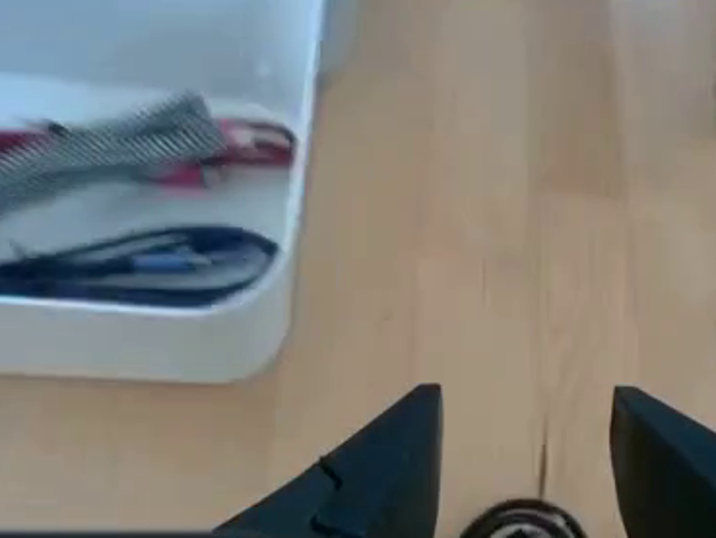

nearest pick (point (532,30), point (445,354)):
Point (445,354)
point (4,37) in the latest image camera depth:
26.1 cm
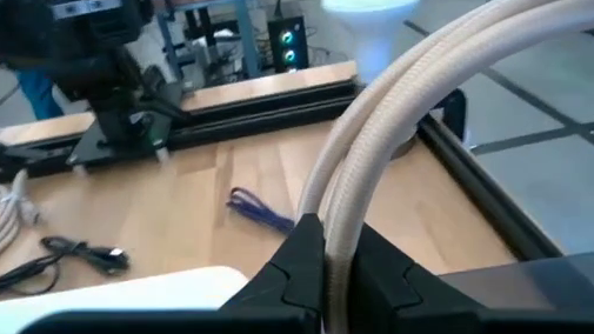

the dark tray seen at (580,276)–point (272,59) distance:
240.2 cm
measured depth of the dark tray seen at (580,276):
18.5 cm
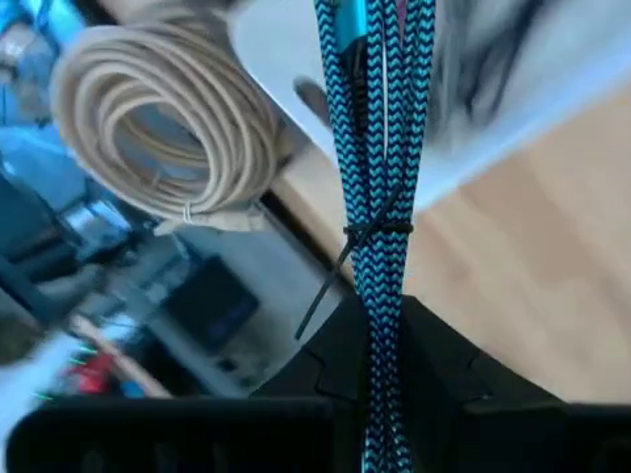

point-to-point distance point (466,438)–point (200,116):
27.1 cm
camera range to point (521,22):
21.0 cm
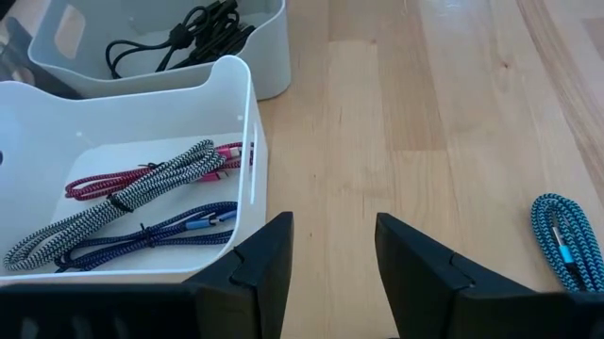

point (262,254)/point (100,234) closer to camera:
Point (262,254)
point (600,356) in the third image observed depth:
30.3 cm
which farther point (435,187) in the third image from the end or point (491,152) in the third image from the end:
Point (491,152) in the third image from the end
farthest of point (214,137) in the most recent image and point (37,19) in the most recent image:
Point (37,19) in the most recent image
